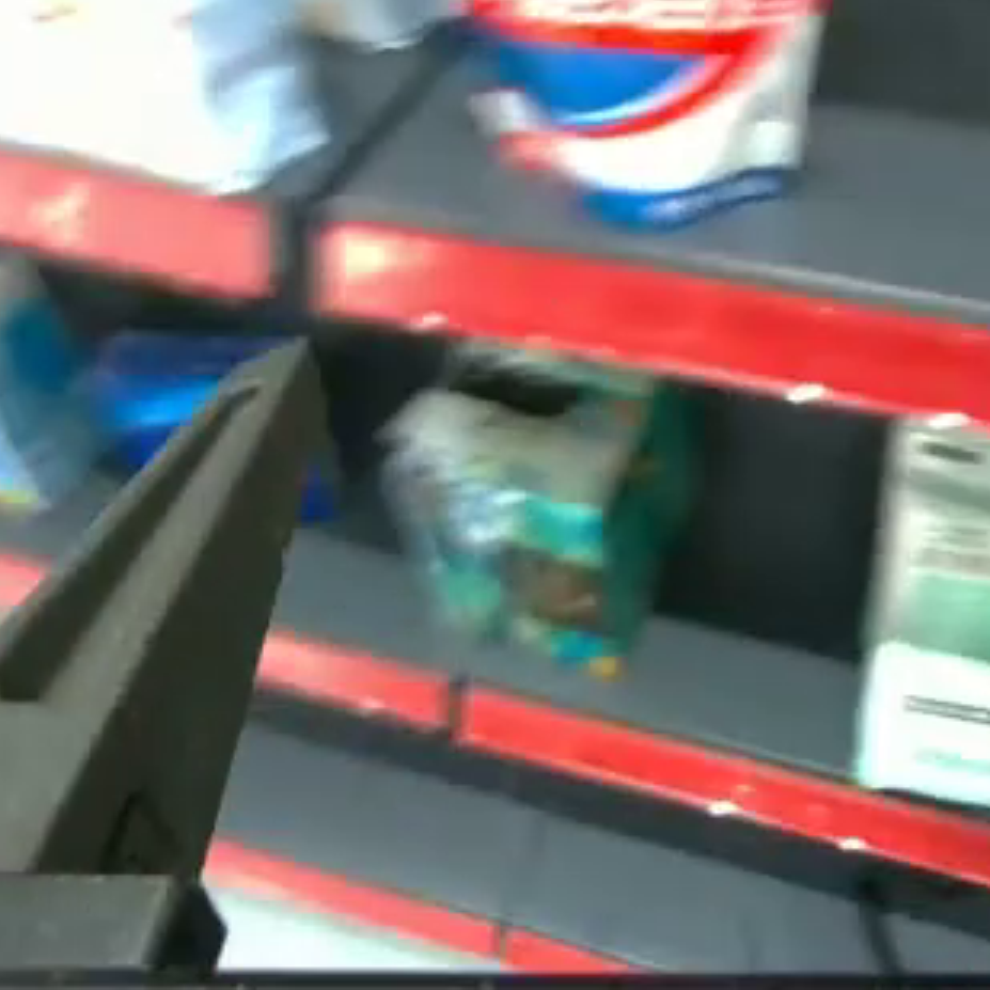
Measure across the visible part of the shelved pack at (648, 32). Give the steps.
True size ≈ 12.8 cm
Edge pixels: (478, 32), (818, 32)
Size in pixels = 818 − 478 = 340 px
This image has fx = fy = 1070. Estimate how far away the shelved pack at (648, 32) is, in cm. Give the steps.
Distance = focal length × true size / size in pixels = 1070 × 12.8 / 340 = 40.3 cm
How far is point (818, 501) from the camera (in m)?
0.811
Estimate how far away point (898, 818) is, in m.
0.653
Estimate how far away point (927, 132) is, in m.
0.479
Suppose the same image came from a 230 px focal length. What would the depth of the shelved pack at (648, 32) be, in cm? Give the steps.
Distance = focal length × true size / size in pixels = 230 × 12.8 / 340 = 8.7 cm
